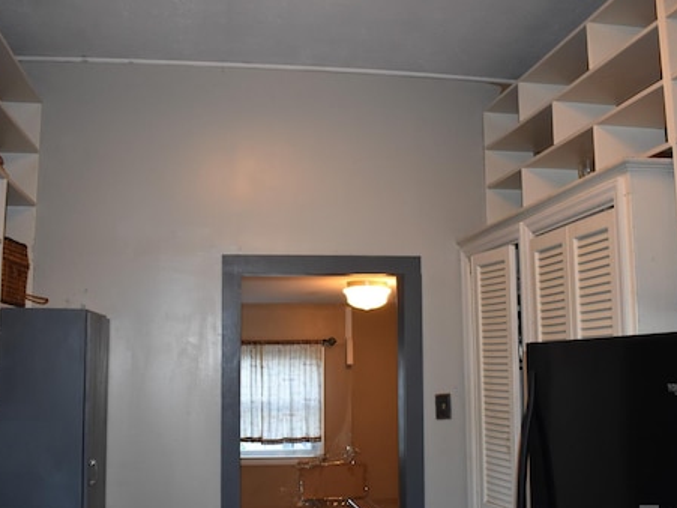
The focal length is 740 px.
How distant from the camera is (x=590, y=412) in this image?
184 cm

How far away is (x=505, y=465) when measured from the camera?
287 centimetres

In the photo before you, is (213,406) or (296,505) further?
(296,505)

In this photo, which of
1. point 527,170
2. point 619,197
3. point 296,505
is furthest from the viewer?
point 296,505

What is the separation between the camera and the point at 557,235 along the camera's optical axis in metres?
2.47

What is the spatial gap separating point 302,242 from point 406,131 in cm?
70

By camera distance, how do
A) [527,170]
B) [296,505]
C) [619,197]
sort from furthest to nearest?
[296,505]
[527,170]
[619,197]

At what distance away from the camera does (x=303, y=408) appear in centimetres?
719

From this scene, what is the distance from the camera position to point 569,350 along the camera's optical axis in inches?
76.4

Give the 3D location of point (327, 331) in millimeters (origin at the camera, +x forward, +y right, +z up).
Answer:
(7331, -105, -768)

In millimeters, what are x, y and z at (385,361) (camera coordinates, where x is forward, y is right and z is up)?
(7280, 457, -1057)

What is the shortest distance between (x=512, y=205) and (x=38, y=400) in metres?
2.16

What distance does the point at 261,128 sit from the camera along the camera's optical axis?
3258mm

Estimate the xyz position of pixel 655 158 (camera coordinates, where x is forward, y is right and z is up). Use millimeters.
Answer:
(2125, 891, 268)

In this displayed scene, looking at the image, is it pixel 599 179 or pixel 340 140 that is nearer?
pixel 599 179

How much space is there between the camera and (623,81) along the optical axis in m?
2.57

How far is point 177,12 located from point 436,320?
5.44 ft

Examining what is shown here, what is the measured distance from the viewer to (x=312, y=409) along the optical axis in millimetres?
7190

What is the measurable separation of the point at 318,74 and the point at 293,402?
4.47m

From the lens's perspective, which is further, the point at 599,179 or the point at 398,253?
the point at 398,253

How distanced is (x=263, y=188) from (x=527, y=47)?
4.08 feet

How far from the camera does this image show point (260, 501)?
6744mm

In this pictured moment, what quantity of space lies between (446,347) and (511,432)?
552 mm
